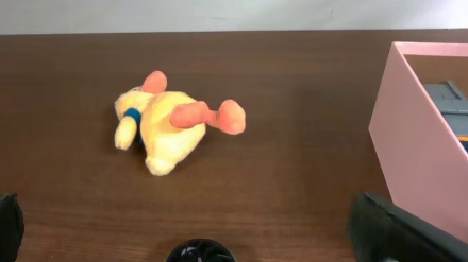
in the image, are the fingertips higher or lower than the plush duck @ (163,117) lower
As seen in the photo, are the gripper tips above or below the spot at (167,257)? above
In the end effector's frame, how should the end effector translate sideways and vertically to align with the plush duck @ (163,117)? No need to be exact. left: 2 cm, then down: 9 cm
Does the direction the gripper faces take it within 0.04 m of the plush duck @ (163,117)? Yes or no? no
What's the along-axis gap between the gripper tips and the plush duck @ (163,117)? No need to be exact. 20 cm
